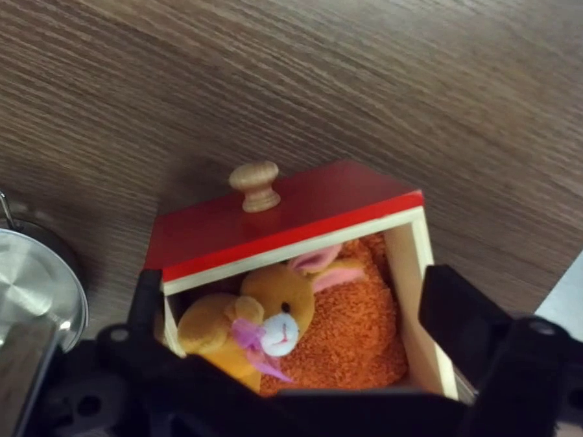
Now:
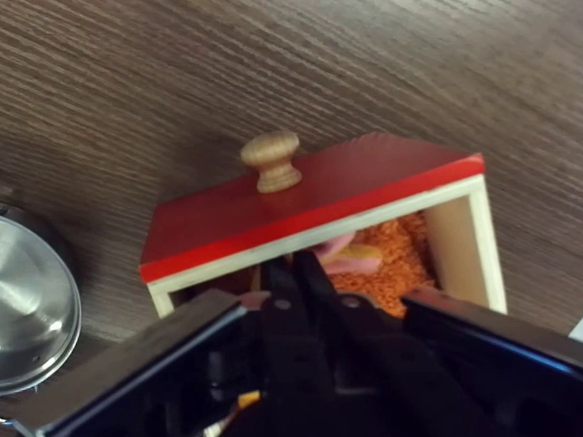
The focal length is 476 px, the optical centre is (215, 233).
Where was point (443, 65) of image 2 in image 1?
[400, 99]
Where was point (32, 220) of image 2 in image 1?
[44, 234]
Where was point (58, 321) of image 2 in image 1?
[67, 321]
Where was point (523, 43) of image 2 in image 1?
[469, 79]
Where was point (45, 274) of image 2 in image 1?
[56, 280]
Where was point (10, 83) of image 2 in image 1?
[26, 118]
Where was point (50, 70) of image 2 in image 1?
[60, 107]
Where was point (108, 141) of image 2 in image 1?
[110, 166]
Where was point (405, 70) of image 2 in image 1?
[367, 104]
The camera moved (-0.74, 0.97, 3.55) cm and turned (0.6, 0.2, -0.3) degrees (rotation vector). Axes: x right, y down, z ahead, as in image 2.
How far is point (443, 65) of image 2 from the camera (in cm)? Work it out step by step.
In image 1: (400, 99)
Lens distortion: small
Corrected for the turn = (400, 99) rotated by (-0.6, -0.2, 0.3) degrees = (398, 106)
Shift in x = 398 - 443 = -45 px
Pixels from centre = 398 - 215 = 183 px
Depth = (focal length × move right - pixels from centre × move ahead) / shift = (476 × (-0.74) - 183 × 3.55) / (-45) = (-352.24 - 649.65) / (-45) = -1001.89 / (-45) = 22.3 cm
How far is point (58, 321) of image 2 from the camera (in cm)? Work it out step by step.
In image 1: (67, 321)
Lens distortion: small
Corrected for the turn = (67, 321) rotated by (-0.6, -0.2, 0.3) degrees = (64, 325)
Shift in x = 64 - 58 = 6 px, too small to triangulate
Estimated depth ≈ 25.9 cm
